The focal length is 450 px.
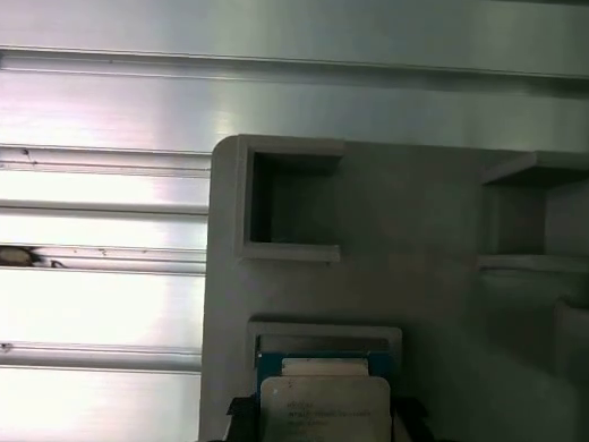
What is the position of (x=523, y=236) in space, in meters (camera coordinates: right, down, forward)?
(0.092, 0.006, 0.177)

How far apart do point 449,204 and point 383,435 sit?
3.56 inches

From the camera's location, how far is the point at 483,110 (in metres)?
0.186

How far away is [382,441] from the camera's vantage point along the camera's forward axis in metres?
0.137

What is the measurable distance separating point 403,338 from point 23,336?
0.501ft

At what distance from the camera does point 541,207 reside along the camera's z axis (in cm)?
17.8

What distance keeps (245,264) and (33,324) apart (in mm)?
90

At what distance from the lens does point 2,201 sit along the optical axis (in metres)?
0.181

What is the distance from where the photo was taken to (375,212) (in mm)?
177

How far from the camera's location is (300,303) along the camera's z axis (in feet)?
0.571

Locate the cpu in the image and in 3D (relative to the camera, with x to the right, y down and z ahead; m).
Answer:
(323, 428), at (0.009, 0.065, 0.137)

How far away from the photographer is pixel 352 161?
0.583 ft

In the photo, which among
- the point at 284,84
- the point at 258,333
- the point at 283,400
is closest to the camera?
the point at 283,400

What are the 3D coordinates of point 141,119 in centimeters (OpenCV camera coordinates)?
(-6.2, -4.1, 18.3)

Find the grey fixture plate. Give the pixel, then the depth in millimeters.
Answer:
[444,292], 176 millimeters

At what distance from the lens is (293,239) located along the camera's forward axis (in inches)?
6.91

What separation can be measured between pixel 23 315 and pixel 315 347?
0.119 meters

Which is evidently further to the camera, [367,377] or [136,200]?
[136,200]

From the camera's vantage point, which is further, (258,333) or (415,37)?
(415,37)
